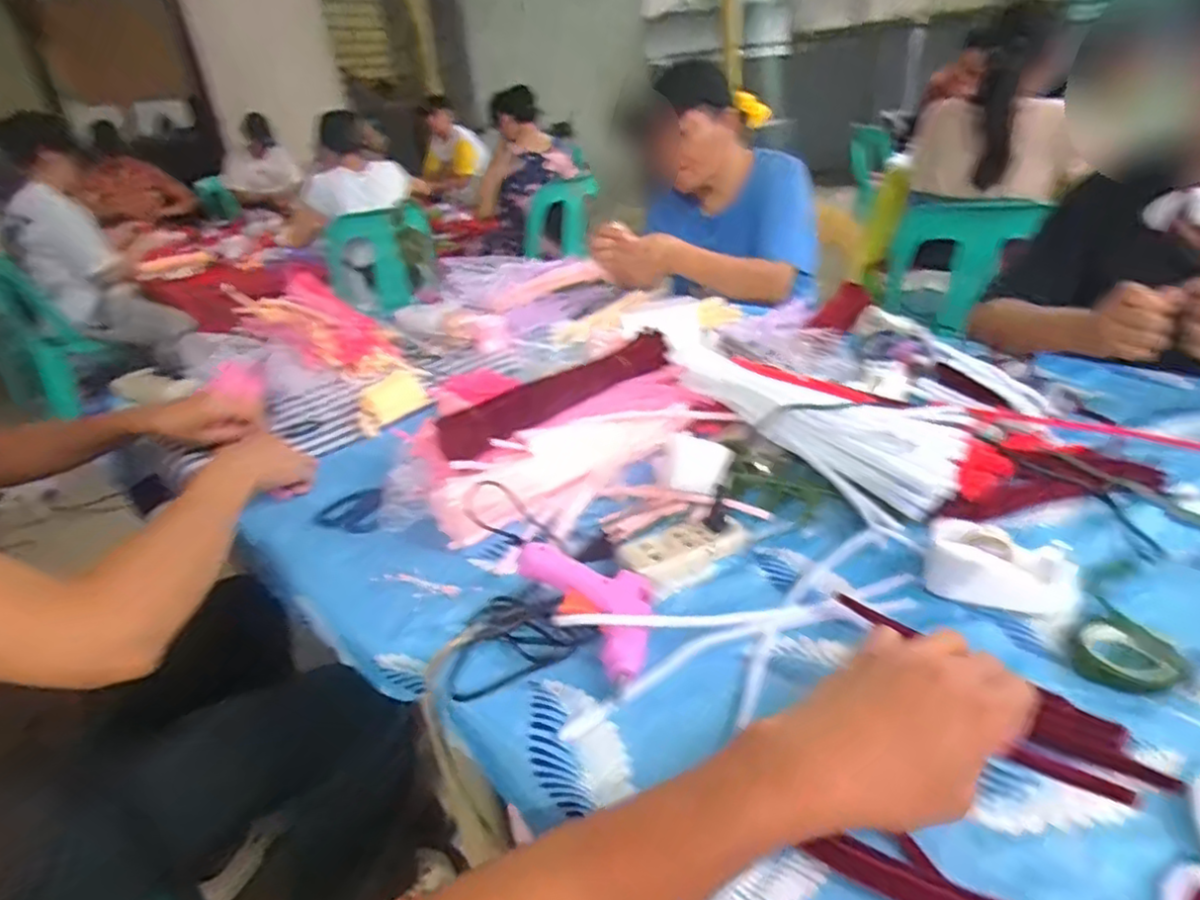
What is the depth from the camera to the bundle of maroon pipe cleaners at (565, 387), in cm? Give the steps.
Opposite edges: (437, 445), (667, 347)
True size across the view ≈ 27.6 cm
Size in pixels = √((667 - 437)² + (445 - 347)²) = 250 px
Focal length ≈ 670 px
Depth = focal length · true size / size in pixels = 670 · 27.6 / 250 = 74.0 cm
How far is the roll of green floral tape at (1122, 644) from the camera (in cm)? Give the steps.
Opposite edges: (1076, 626), (1171, 688)
True size across the view ≈ 7.6 cm
Size in pixels = √((1171 - 1076)² + (688 - 626)²) = 113 px
Depth = focal length · true size / size in pixels = 670 · 7.6 / 113 = 45.1 cm
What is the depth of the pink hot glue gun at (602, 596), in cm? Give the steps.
Opposite edges: (525, 543), (637, 675)
True size across the view ≈ 12.6 cm
Size in pixels = √((637 - 525)² + (675 - 543)²) = 173 px
Depth = focal length · true size / size in pixels = 670 · 12.6 / 173 = 48.8 cm
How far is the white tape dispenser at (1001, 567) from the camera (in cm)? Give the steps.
Opposite edges: (923, 558), (1079, 586)
True size across the view ≈ 12.1 cm
Size in pixels = √((1079 - 923)² + (586 - 558)²) = 158 px
Depth = focal length · true size / size in pixels = 670 · 12.1 / 158 = 51.3 cm
